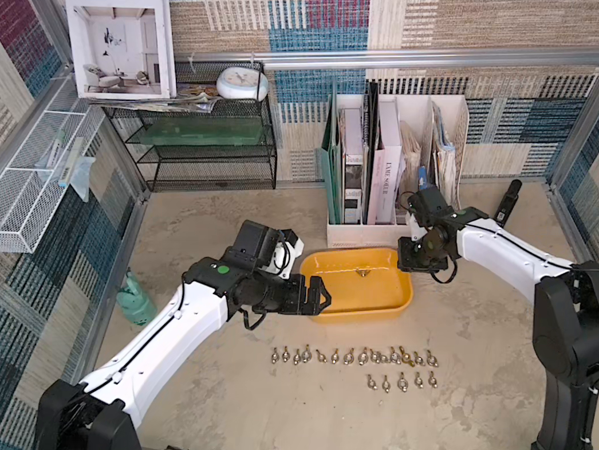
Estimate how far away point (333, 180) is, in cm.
91.7
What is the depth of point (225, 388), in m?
0.874
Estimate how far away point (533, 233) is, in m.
1.134
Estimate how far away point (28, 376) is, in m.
0.807
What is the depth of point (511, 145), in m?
1.185
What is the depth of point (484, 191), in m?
1.209
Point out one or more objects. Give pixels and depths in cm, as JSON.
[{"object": "green folder", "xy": [331, 151], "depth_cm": 86.4}, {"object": "black wire mesh shelf", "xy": [231, 144], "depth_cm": 94.7}]
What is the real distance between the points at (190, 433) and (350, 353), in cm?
34.3
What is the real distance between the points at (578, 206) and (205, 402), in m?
1.054
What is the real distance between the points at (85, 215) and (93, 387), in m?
0.683
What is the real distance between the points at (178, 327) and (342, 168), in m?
0.546
